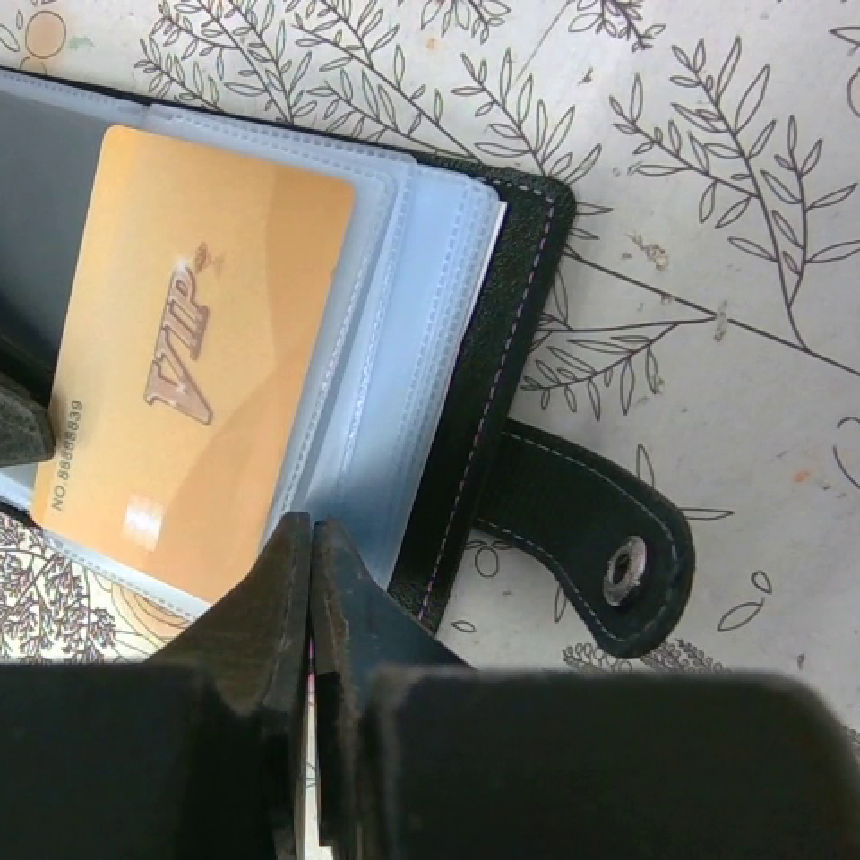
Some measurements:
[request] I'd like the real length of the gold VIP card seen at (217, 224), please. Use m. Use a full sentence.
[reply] Based on the photo, the length of the gold VIP card seen at (217, 224) is estimated at 0.084 m.
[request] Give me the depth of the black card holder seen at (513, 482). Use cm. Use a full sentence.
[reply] Seen from the camera, the black card holder seen at (513, 482) lies at a depth of 13.7 cm.
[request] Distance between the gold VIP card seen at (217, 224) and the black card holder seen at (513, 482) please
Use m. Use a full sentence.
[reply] The distance from the gold VIP card seen at (217, 224) to the black card holder seen at (513, 482) is 0.072 m.
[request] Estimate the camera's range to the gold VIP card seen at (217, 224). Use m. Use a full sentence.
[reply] The gold VIP card seen at (217, 224) sits 0.145 m from the camera.
